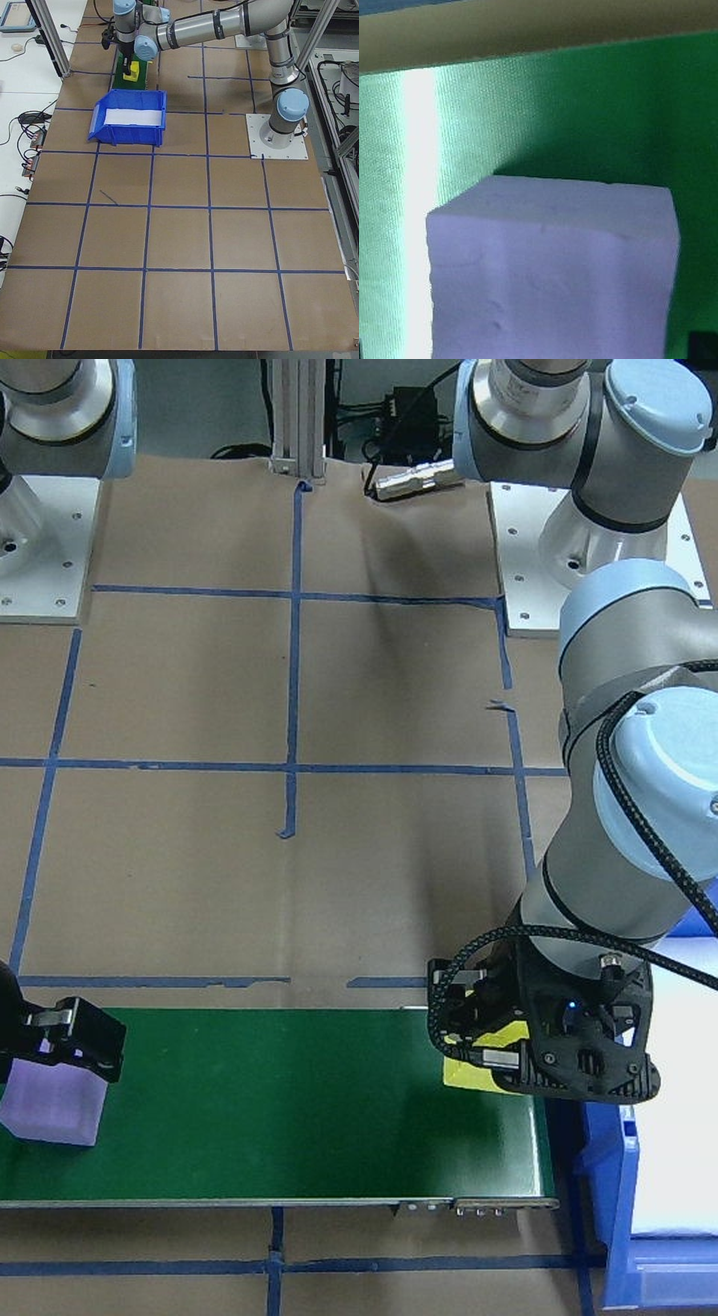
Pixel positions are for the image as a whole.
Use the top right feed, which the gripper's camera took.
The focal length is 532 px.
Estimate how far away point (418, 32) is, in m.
0.256
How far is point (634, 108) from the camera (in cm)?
16.5
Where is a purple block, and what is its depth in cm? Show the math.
Location: (555, 303)
Opposite edges: (434, 303), (670, 303)
Size in the image = 670 - 434 = 236 px
True size ~ 5.7 cm
Depth = focal length * true size / size in the image = 532 * 5.7 / 236 = 12.8 cm
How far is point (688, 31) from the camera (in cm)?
22.1
